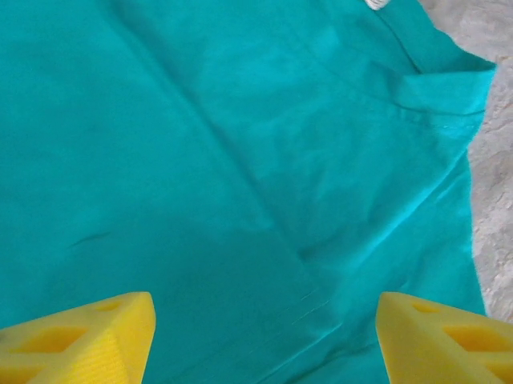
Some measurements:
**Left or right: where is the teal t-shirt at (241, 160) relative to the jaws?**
left

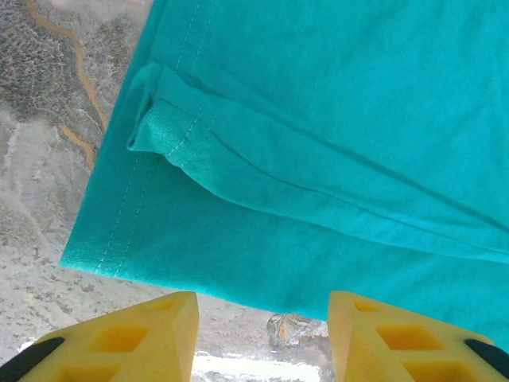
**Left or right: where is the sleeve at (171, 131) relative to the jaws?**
left

